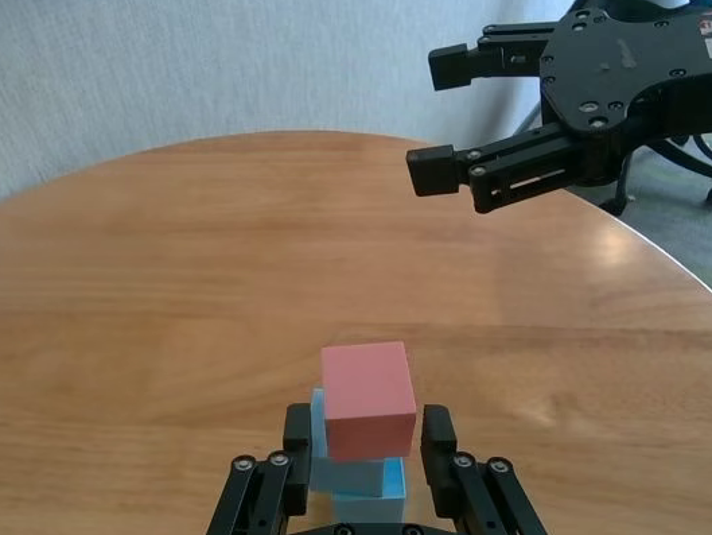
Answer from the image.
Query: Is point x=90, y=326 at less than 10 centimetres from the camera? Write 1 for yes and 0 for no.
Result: 0
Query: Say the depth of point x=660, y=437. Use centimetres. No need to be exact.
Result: 26 centimetres
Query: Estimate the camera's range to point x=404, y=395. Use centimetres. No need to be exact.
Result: 17 centimetres
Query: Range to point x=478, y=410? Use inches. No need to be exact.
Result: 11 inches
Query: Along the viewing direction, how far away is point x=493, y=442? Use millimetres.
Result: 258 millimetres
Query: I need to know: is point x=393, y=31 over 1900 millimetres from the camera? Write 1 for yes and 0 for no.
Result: 0
